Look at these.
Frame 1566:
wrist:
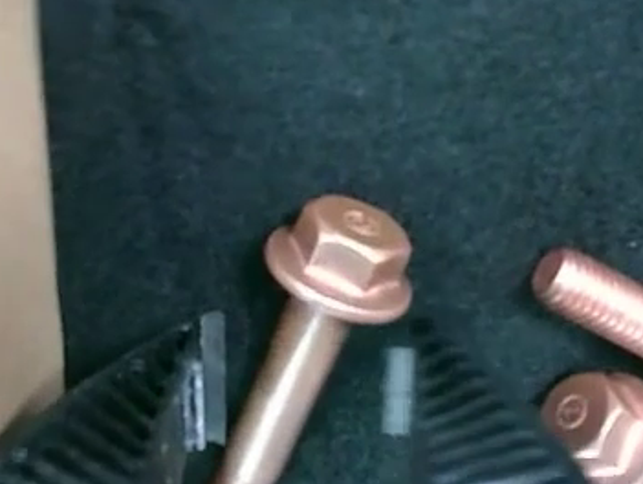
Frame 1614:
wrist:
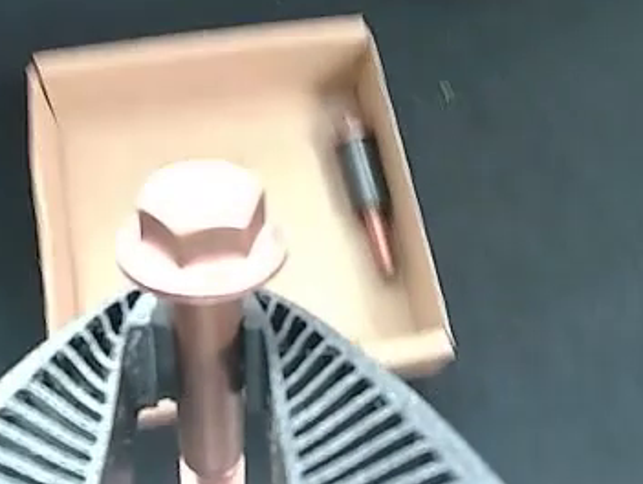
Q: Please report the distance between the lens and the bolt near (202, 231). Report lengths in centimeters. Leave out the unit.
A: 10.6
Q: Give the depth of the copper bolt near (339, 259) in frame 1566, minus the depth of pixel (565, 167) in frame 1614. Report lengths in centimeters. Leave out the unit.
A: -34.9
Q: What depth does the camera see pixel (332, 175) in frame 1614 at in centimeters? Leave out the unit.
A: 44.7
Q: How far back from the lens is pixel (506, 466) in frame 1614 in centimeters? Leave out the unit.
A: 39.8
